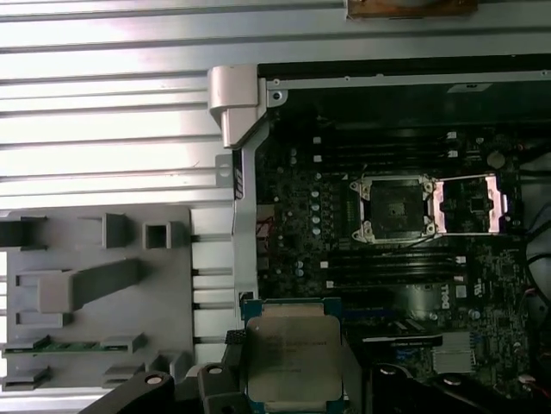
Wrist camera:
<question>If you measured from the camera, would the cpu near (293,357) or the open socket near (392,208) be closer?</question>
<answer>The cpu, it seems.</answer>
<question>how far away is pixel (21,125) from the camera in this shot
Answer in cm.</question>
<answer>Around 41.4 centimetres.</answer>
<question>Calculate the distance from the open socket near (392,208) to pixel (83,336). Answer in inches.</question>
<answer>Best guess: 15.2 inches.</answer>
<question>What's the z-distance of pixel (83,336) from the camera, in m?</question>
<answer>I'd estimate 0.395 metres.</answer>
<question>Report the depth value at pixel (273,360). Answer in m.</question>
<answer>About 0.152 metres.</answer>
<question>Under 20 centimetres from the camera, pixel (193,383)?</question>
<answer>Yes.</answer>
